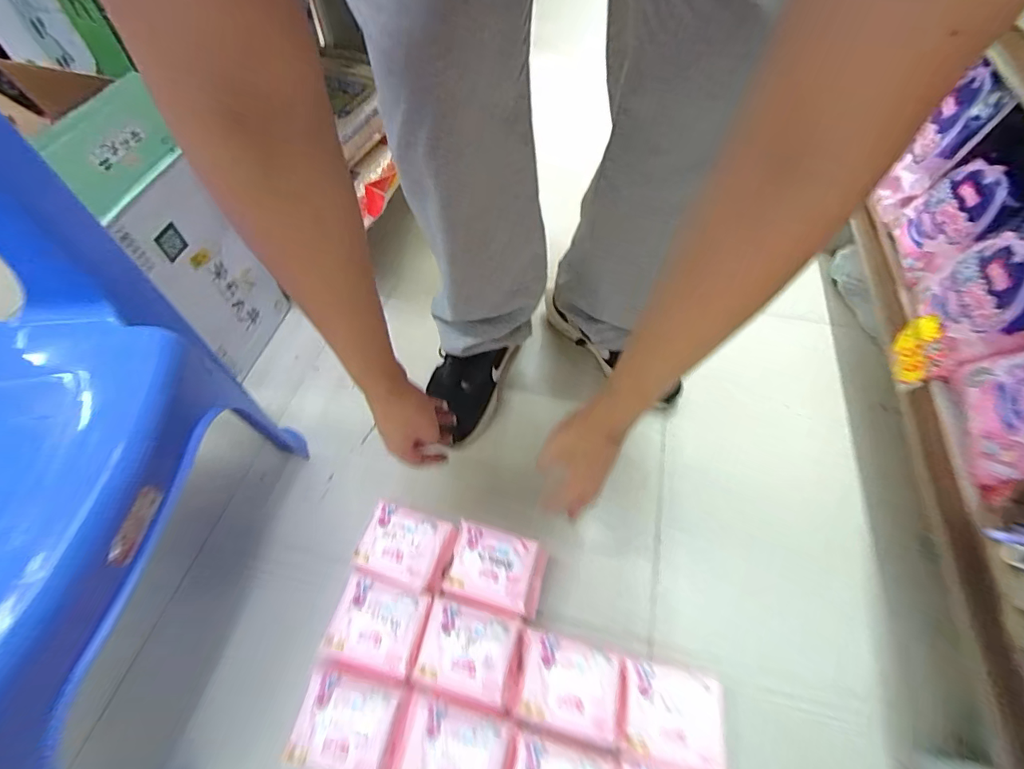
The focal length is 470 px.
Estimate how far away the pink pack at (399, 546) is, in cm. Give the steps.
Edge pixels: (364, 532), (448, 561)
Physical size ≈ 11.0 cm
Size in the image = √((448 − 364)² + (561 − 532)²) = 89 px
Depth = focal length × physical size ÷ size in the image = 470 × 11.0 ÷ 89 = 58.1 cm
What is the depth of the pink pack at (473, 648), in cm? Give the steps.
Edge pixels: (421, 639), (514, 668)
Physical size ≈ 10.6 cm
Size in the image = √((514 − 421)² + (668 − 639)²) = 97 px
Depth = focal length × physical size ÷ size in the image = 470 × 10.6 ÷ 97 = 51.4 cm
